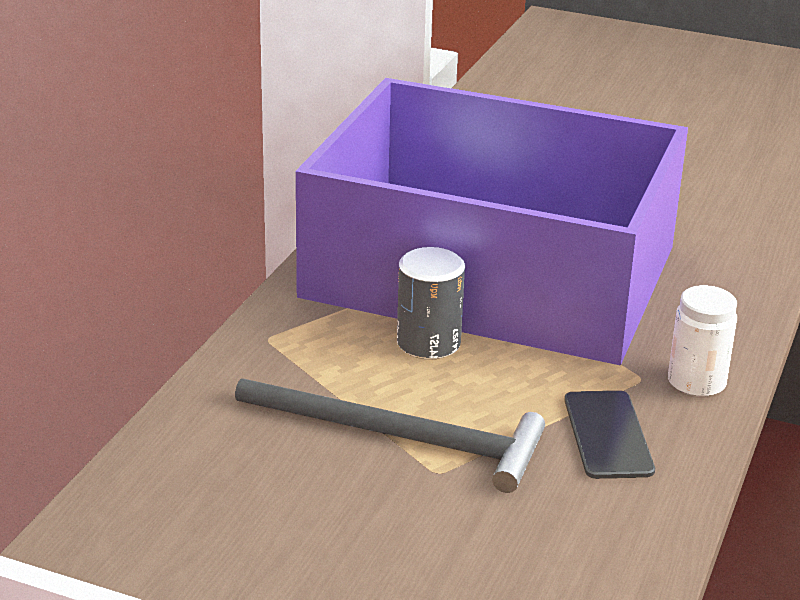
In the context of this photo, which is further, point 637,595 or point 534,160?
point 534,160

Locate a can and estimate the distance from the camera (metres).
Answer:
[430, 303], 1.726 metres

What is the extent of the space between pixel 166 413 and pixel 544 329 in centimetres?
44.1

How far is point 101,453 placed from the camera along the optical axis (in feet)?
5.255

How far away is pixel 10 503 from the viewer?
8.882 feet

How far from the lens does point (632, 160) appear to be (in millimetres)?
1958

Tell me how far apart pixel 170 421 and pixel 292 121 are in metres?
1.555

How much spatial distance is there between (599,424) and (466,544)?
0.242 m

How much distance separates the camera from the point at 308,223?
182.1 centimetres

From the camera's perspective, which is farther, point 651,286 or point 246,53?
point 246,53

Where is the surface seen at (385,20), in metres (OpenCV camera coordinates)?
(-0.027, -0.530, 2.941)

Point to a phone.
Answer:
[608, 435]

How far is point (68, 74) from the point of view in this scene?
434.0 centimetres

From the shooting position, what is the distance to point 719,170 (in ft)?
7.254

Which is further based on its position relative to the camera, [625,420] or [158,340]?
[158,340]

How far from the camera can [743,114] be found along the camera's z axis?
7.814 feet

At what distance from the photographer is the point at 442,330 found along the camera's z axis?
1.747 m

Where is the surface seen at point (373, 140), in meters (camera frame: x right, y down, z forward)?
(-0.034, -0.206, 2.002)

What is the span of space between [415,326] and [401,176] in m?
0.393
